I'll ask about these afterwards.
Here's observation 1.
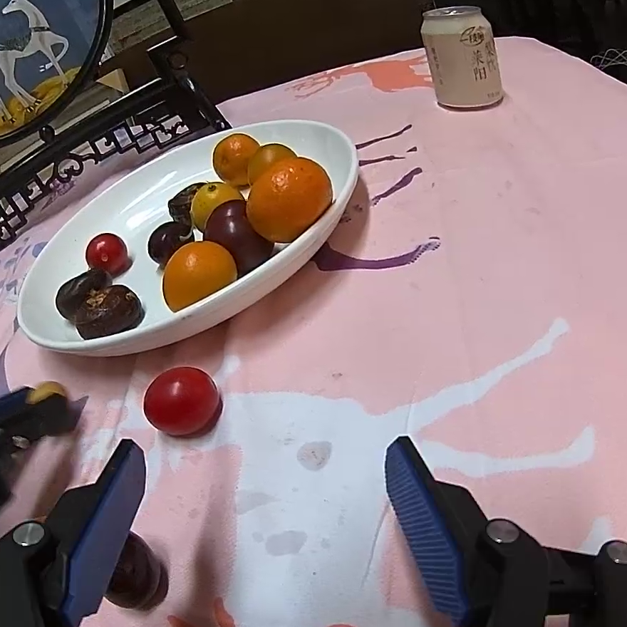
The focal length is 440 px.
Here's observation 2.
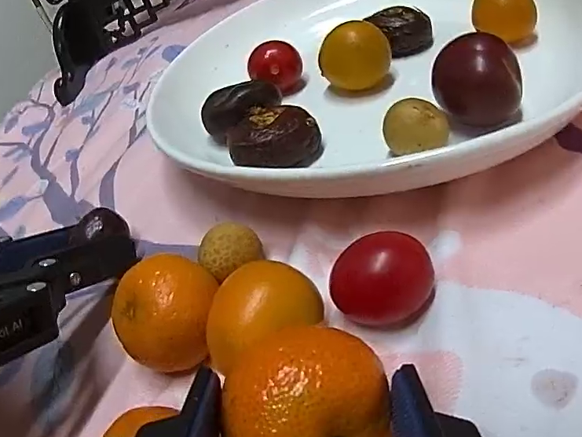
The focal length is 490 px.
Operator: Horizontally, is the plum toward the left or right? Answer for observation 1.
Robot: Left.
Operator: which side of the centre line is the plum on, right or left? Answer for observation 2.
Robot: Right.
